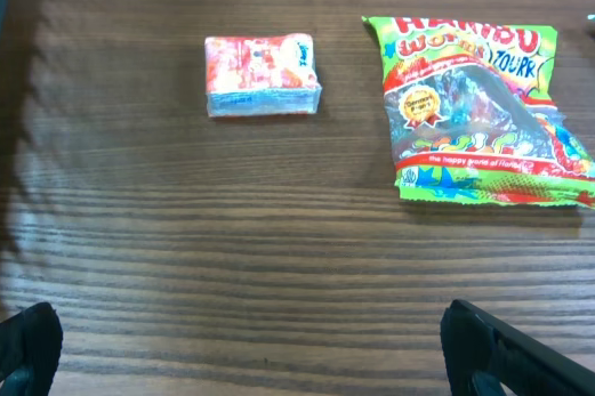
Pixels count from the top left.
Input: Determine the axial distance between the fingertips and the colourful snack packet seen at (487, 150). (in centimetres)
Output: Roughly 13.1 centimetres
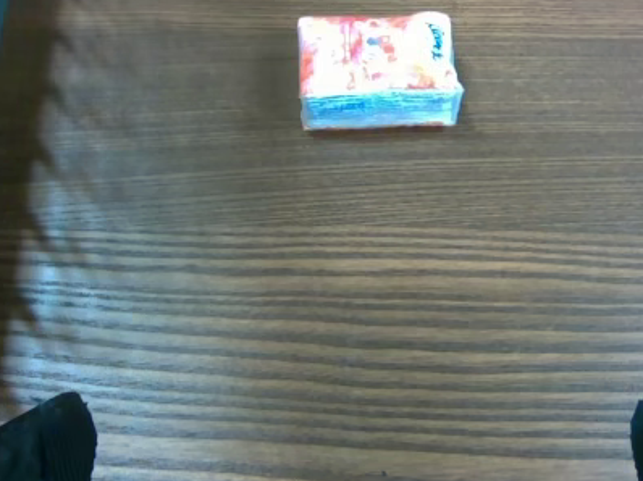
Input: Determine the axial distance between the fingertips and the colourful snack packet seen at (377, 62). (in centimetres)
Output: Roughly 17.8 centimetres
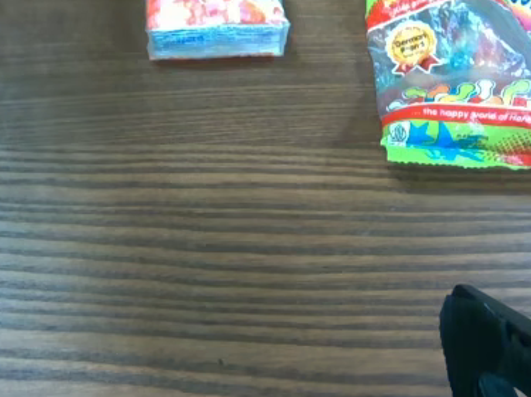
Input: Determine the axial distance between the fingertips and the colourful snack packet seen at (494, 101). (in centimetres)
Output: Roughly 13.1 centimetres
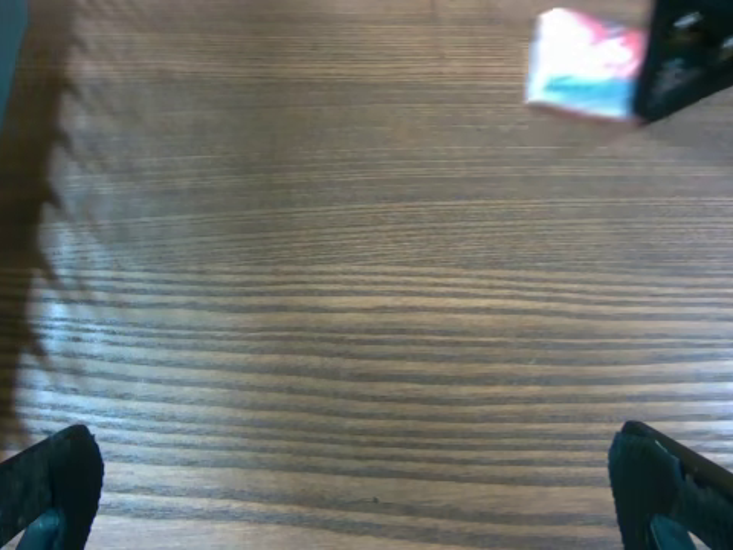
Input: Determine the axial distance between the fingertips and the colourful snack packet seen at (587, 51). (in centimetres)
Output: Roughly 26.7 centimetres
